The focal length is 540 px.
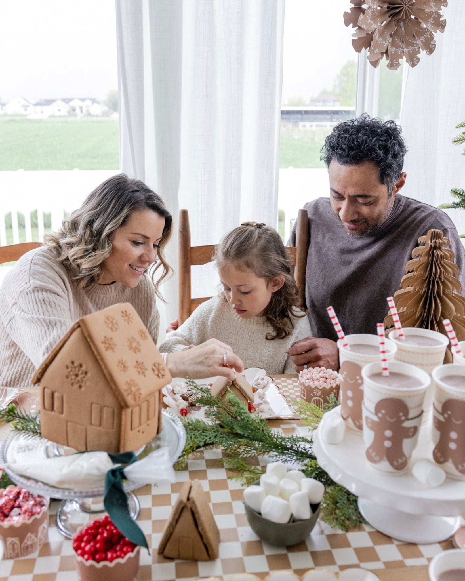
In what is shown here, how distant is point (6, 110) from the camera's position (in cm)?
312

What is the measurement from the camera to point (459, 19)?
8.63ft

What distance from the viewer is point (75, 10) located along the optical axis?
2.72 metres

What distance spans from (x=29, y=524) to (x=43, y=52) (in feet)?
8.85

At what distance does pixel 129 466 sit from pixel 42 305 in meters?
0.84

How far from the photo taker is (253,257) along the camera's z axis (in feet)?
6.22

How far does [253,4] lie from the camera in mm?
2449

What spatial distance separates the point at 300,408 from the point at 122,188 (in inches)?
35.6

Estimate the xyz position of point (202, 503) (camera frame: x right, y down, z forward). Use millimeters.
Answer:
(-47, 339, 854)

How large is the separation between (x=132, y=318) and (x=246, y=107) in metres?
1.96

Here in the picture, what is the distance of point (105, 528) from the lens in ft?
2.66

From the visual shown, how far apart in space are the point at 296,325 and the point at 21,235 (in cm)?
248

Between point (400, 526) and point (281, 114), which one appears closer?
point (400, 526)

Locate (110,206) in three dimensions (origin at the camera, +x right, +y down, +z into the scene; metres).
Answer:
(-0.38, -0.26, 1.66)

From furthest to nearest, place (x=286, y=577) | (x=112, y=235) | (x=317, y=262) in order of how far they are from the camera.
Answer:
(x=317, y=262), (x=112, y=235), (x=286, y=577)

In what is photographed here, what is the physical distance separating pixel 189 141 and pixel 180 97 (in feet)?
0.66

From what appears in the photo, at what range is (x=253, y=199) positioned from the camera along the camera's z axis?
2680 mm

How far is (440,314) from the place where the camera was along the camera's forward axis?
4.09 ft

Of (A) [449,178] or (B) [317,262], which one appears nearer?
(B) [317,262]

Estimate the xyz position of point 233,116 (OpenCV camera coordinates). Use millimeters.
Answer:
(4, -837, 2572)

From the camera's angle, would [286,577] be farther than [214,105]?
No

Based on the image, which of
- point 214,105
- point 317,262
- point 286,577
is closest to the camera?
point 286,577

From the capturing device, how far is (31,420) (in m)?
0.94
